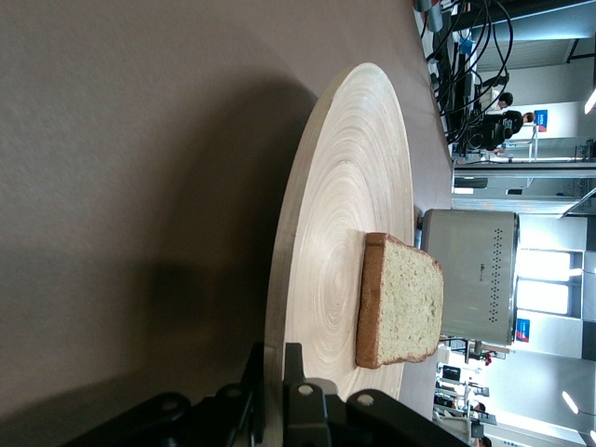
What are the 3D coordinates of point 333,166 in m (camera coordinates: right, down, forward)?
(0.021, -0.039, 0.230)

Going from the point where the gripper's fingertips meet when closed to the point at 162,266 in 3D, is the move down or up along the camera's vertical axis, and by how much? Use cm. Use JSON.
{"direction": "up", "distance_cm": 4.6}

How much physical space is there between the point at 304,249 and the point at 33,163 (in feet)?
0.419

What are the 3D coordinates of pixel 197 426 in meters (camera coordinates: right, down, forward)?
(-0.028, 0.053, 0.096)

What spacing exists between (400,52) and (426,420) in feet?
1.666

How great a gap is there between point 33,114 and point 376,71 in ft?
0.651

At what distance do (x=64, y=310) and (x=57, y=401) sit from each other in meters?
0.028

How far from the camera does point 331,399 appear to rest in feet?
0.396

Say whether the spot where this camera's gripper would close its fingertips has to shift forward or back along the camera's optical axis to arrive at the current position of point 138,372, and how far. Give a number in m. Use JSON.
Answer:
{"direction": "back", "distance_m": 0.026}

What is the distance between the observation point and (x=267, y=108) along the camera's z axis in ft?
0.686

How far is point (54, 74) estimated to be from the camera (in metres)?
0.107

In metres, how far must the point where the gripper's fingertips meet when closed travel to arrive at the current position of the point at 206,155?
0.101

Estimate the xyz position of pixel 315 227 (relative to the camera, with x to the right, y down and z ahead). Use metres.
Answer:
(0.008, 0.000, 0.214)

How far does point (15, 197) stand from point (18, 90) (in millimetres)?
30

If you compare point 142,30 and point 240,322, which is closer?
point 142,30

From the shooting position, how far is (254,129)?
198mm

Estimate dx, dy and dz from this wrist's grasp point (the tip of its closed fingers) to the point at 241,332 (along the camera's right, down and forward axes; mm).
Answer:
(-21, -6, 27)

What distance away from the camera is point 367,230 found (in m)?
0.299

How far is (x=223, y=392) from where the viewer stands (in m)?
0.118

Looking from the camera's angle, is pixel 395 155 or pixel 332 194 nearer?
pixel 332 194

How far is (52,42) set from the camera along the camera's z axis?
0.106 meters

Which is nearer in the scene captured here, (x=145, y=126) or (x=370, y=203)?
(x=145, y=126)

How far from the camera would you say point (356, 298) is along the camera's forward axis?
290 mm

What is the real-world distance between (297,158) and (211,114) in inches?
1.90

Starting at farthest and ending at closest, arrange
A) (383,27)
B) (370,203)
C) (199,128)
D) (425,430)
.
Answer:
1. (383,27)
2. (370,203)
3. (199,128)
4. (425,430)

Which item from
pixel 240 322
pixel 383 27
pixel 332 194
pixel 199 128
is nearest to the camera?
pixel 199 128

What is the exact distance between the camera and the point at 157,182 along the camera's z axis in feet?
0.470
